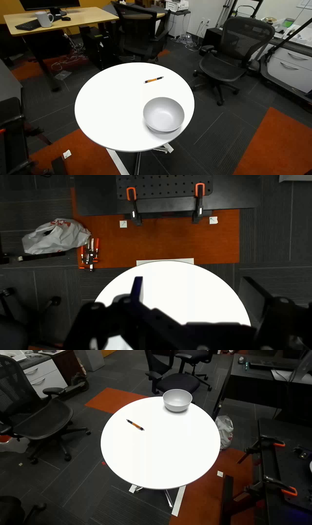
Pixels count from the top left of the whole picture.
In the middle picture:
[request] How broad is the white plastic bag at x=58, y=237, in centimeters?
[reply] 21.4 cm
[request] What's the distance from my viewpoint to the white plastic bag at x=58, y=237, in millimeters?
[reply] 1121 mm
